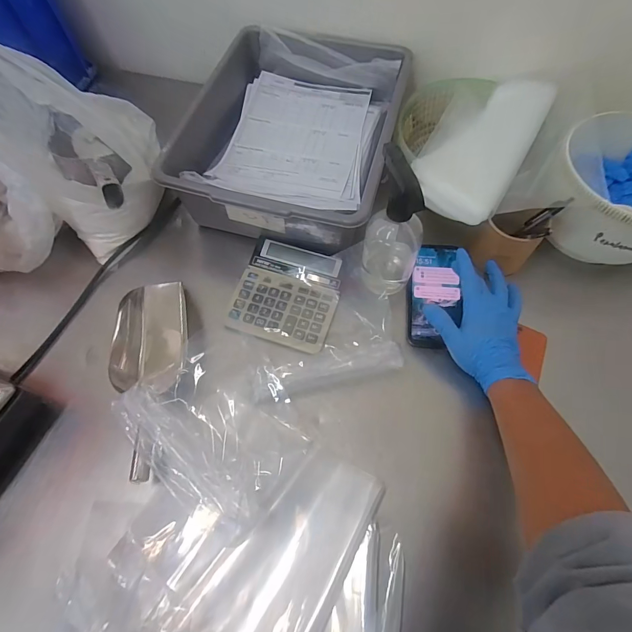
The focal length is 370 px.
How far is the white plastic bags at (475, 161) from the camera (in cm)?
56.6
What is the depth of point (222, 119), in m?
0.545
